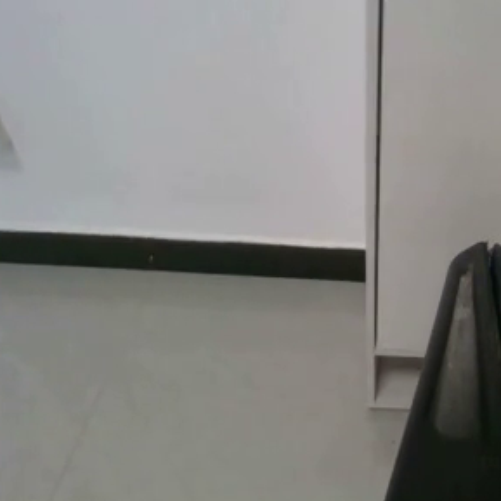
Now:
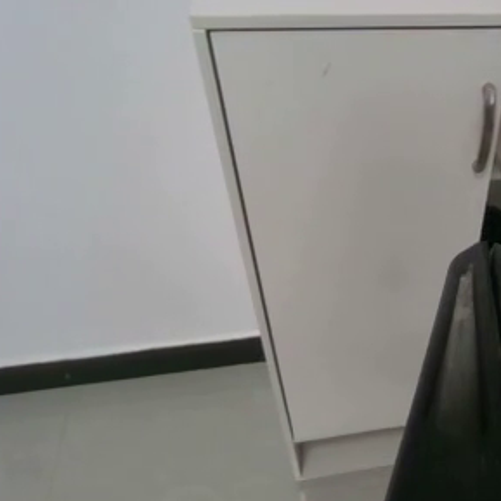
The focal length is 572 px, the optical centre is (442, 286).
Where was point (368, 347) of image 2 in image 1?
[491, 231]
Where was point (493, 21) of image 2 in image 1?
out of view
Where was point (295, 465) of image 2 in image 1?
[372, 385]
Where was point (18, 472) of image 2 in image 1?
[84, 342]
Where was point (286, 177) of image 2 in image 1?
out of view
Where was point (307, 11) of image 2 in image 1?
out of view
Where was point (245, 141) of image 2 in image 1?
out of view
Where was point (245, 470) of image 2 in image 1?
[314, 387]
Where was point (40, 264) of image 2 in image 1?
[144, 115]
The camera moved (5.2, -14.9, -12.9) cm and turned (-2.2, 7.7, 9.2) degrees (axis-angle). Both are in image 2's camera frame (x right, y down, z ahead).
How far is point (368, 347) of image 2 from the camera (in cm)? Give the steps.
In image 1: (491, 231)
Lens distortion: small
Without the rotation = (491, 231) rotated by (2.2, -7.7, -9.2) degrees = (403, 208)
Parallax in y = 208 - 347 = -139 px
Pixels from centre = 208 - 286 = -78 px
Depth = (focal length · move down - pixels from centre · move ahead) / parallax = (572 · (-14.9) - (-78) · (-12.9)) / (-139) = (-8522.8 - 1006.2) / (-139) = -9529 / (-139) = 68.6 cm
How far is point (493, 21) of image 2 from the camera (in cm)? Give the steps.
In image 1: out of view, so can't triangulate
Estimated depth ≈ 43.3 cm
